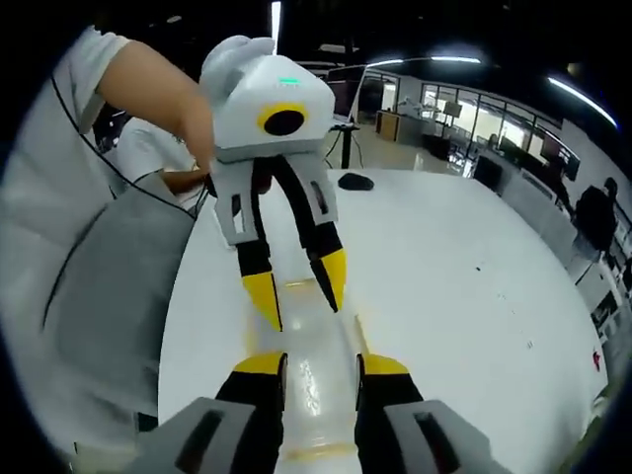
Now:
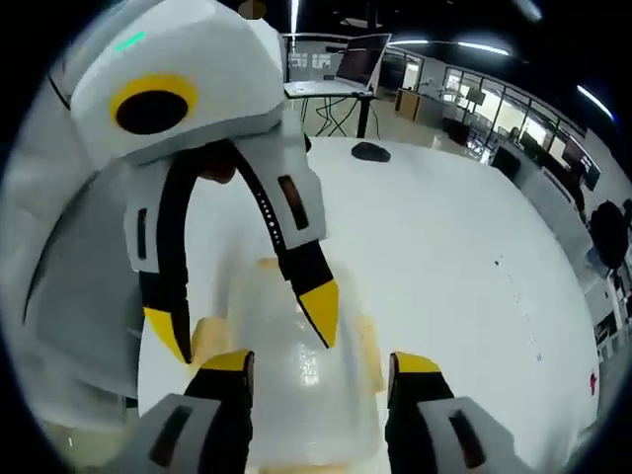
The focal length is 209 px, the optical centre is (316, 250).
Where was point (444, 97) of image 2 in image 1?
[423, 114]
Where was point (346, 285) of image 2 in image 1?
[345, 301]
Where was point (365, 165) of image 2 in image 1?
[352, 195]
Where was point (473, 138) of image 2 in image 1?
[454, 152]
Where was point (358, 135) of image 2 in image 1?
[343, 166]
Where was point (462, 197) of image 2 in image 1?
[443, 212]
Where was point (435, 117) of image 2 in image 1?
[415, 134]
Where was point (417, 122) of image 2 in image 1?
[398, 143]
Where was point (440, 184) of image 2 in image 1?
[422, 203]
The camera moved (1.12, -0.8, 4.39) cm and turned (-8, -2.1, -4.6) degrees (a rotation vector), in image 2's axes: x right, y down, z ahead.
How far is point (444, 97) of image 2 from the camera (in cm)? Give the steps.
Match in image 1: (423, 114)
Lens distortion: too large to triangulate
Depth ≈ 303.2 cm
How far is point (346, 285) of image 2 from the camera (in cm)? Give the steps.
Match in image 1: (345, 301)
Lens distortion: small
Without the rotation = (345, 301) rotated by (8, 2.1, 4.6) degrees = (349, 274)
Parallax in y = 274 - 285 = -11 px
Pixels from centre = 274 - 250 = 24 px
Depth = (focal length × move down - pixels from centre × move ahead) / parallax = (209 × (-0.8) - 24 × 4.39) / (-11) = (-167.2 - 105.36) / (-11) = -272.56 / (-11) = 24.8 cm
